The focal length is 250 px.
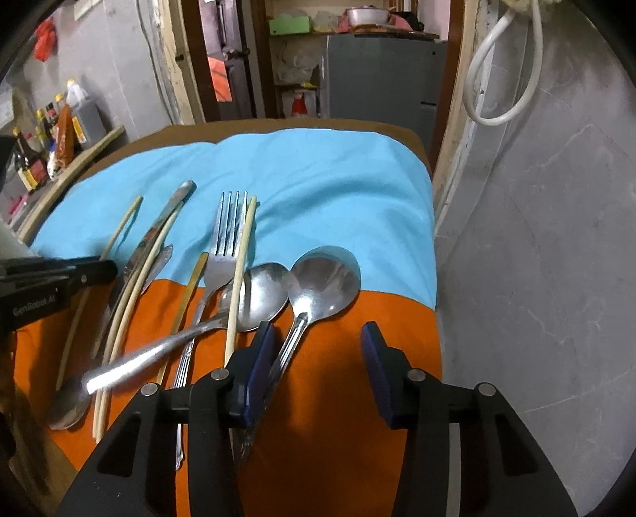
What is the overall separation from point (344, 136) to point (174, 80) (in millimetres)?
563

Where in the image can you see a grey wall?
(537, 239)

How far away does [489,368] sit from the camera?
1.653ft

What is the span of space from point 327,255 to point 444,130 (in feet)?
2.137

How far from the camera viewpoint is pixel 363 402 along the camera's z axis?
104mm

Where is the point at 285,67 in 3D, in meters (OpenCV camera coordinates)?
(-0.211, -1.381, 1.285)

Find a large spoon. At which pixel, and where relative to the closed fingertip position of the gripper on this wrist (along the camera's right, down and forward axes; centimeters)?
(326, 278), offset (0.5, -2.9, 0.1)

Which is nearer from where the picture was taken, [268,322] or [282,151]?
[268,322]

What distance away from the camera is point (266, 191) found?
16.8 centimetres

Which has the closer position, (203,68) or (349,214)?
(349,214)

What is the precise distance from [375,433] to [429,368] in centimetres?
5.0

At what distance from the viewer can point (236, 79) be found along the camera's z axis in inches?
35.66

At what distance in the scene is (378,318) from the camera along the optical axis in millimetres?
127

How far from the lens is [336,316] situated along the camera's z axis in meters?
0.126

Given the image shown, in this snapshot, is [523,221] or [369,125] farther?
[523,221]

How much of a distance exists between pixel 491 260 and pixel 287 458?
0.694 meters

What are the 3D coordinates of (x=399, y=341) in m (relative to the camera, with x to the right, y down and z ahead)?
(0.045, 0.041, 0.121)

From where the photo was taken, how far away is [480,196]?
1.968 ft

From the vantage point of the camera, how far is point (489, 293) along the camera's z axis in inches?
21.96

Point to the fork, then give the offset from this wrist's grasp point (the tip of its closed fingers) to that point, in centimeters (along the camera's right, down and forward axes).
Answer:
(227, 235), offset (-6.0, -5.7, 2.6)
